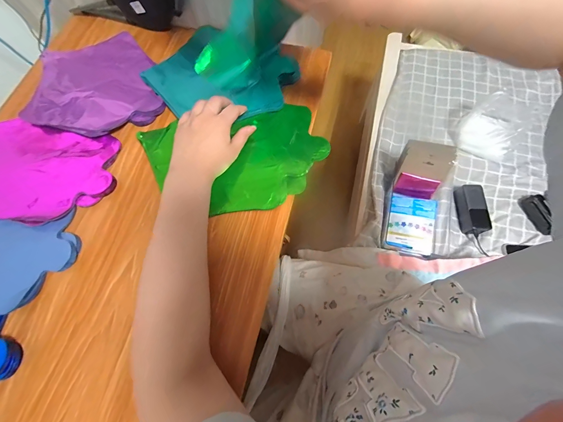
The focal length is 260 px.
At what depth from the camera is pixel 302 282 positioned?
54.9 centimetres

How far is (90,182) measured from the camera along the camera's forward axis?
0.400 metres

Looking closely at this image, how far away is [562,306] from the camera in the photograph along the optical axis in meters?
0.187

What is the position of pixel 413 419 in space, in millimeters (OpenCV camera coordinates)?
(110, 174, 217)

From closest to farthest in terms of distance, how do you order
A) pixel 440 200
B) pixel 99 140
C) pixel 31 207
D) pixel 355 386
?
pixel 355 386 < pixel 31 207 < pixel 99 140 < pixel 440 200

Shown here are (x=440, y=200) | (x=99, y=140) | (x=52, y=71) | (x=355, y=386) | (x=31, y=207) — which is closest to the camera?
(x=355, y=386)

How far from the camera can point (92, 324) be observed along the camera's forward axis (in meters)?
0.349

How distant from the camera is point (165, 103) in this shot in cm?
45.2

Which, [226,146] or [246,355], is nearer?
[246,355]

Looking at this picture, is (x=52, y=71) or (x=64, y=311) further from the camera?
(x=52, y=71)

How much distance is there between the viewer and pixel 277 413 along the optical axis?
50.6 cm

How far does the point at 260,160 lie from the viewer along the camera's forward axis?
1.346 feet

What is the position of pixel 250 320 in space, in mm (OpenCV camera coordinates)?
(-41, 145, 344)

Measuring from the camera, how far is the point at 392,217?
27.50 inches

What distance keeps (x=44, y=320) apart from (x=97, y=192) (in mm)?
184

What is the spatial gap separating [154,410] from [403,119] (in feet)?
3.033

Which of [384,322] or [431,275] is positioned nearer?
[384,322]

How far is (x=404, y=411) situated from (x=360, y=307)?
10.84 inches

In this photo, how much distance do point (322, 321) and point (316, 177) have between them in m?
0.987

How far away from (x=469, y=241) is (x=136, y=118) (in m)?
0.835

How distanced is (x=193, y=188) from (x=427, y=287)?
308 mm

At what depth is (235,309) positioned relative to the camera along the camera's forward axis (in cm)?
34.2

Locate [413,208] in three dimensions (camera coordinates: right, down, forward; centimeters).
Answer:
(35.5, -0.6, 70.0)
